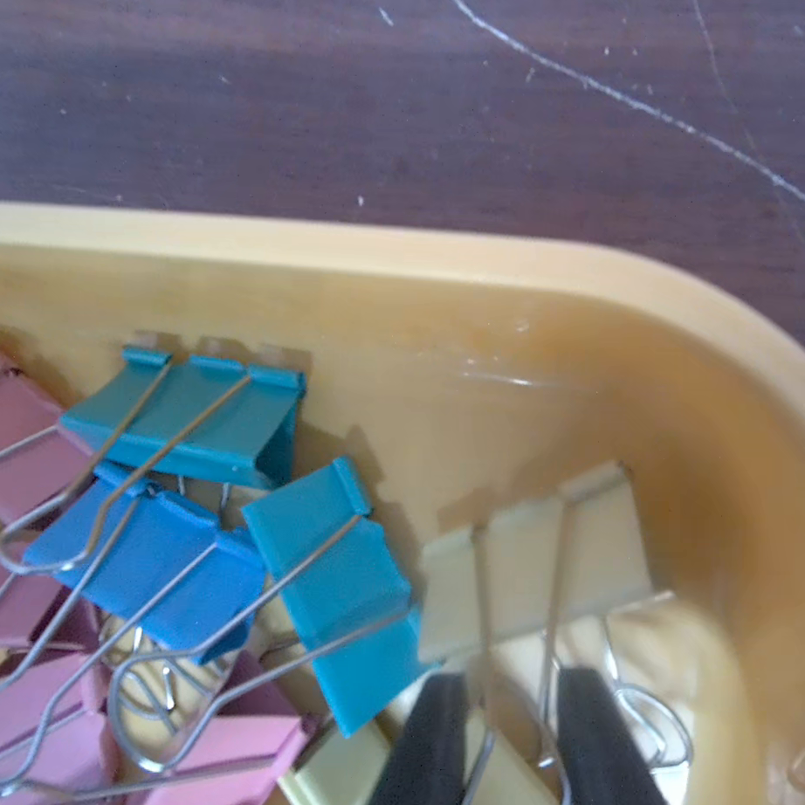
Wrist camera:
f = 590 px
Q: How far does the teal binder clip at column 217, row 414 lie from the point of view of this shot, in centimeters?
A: 14.4
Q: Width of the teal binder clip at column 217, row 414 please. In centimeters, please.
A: 2.9
